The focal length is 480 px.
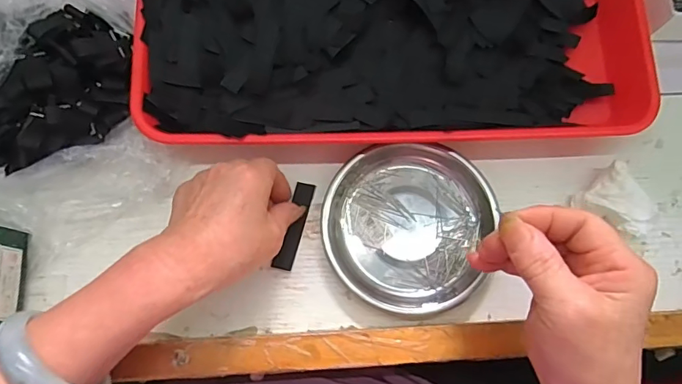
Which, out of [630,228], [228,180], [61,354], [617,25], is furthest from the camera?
[617,25]

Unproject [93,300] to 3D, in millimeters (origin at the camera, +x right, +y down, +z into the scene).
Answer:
(-137, 60, 263)

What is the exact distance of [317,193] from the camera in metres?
0.376

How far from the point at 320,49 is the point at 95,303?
0.239 metres

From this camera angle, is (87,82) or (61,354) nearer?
(61,354)

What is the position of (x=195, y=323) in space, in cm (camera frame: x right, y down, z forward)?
(-10.8, 9.7, 35.2)

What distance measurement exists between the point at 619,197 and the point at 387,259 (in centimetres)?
17.8

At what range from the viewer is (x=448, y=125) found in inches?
14.71

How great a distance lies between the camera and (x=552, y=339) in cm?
23.5

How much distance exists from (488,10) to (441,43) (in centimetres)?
4.8

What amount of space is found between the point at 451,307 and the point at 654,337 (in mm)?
137

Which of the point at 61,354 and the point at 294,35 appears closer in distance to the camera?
the point at 61,354

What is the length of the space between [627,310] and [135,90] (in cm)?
34.1

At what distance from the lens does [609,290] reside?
236mm

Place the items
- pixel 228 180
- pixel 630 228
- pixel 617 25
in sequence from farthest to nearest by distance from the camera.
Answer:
pixel 617 25
pixel 630 228
pixel 228 180

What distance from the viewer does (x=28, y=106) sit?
1.180 ft

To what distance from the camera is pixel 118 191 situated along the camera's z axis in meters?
0.361

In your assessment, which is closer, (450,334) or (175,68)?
(450,334)

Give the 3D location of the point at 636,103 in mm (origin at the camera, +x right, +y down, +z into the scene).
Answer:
(229, -69, 370)

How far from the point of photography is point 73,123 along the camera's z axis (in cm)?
36.1

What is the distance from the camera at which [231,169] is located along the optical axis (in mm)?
303

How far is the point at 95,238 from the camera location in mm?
362

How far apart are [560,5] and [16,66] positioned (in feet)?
1.441
